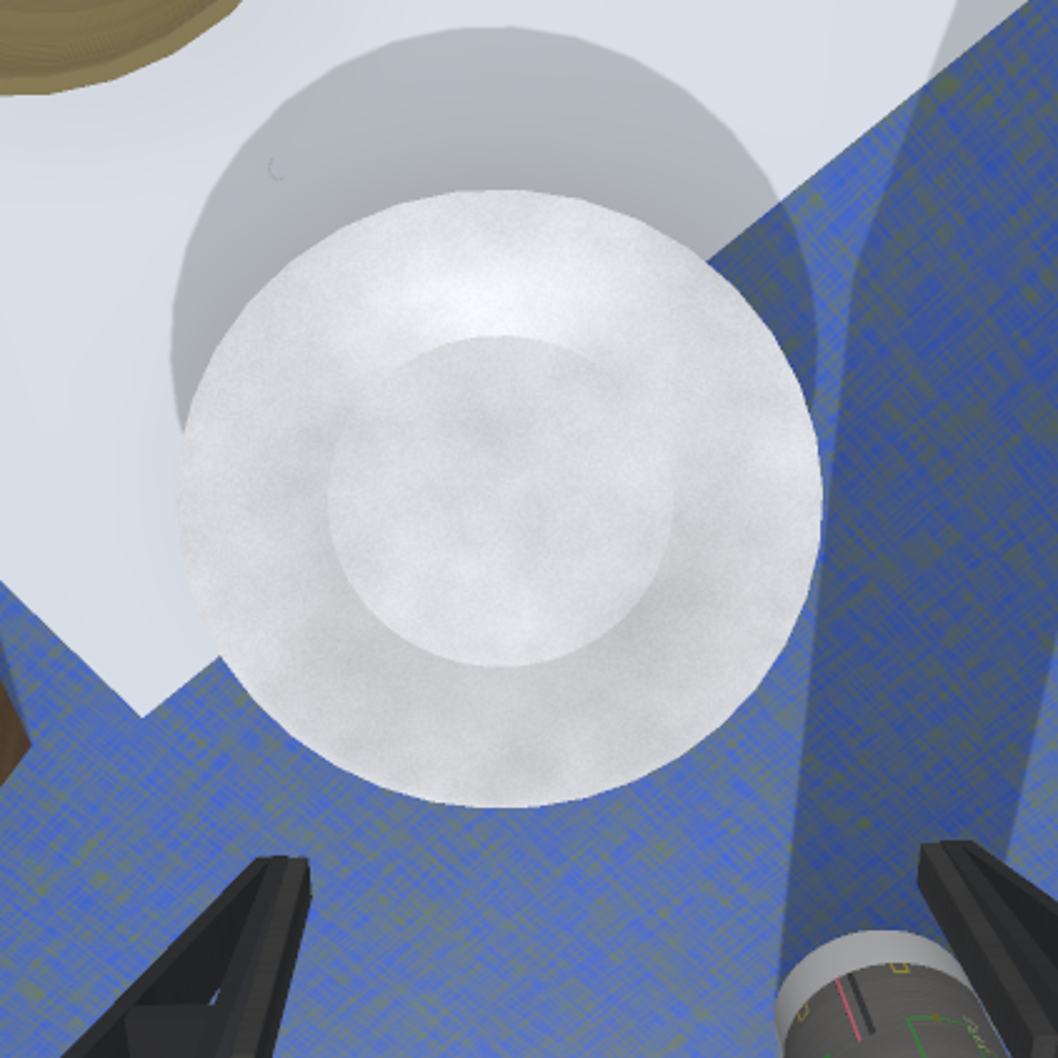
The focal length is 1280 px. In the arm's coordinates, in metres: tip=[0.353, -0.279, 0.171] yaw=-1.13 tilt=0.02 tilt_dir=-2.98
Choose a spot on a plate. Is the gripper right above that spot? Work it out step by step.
Plate: at (498, 498)
Going straight down, the gripper lands at: (557, 447)
Offset right in the picture ≈ -0.014 m
Offset up in the picture ≈ -0.012 m
Picture right, in the arm's axes = (cos(yaw), sin(yaw)) = (cos(-1.13), sin(-1.13)) = (0.427, -0.904)
Picture up, in the arm's axes = (-sin(yaw), cos(yaw)) = (0.904, 0.427)
Move = offset right * picture right + offset up * picture up = -0.014 * (0.427, -0.904) + (-0.012) * (0.904, 0.427) = (-0.017, 0.008) m
Goal = tip + move = (0.353, -0.279) + (-0.017, 0.008) = (0.336, -0.271) m
Distance to move = sqrt((-0.017)^2 + 0.008^2) = 0.019 m
Lined up (within 0.02 m)? 0.019 < 0.02, so yes
